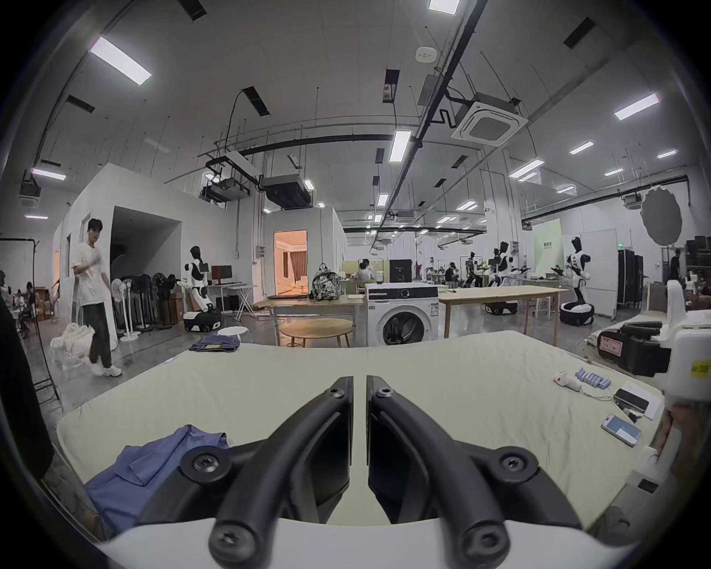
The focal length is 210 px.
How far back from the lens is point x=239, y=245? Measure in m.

5.864 m, roughly.

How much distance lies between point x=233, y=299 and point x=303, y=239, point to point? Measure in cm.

Best guess: 300.6 cm.

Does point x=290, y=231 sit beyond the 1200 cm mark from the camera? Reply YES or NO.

NO

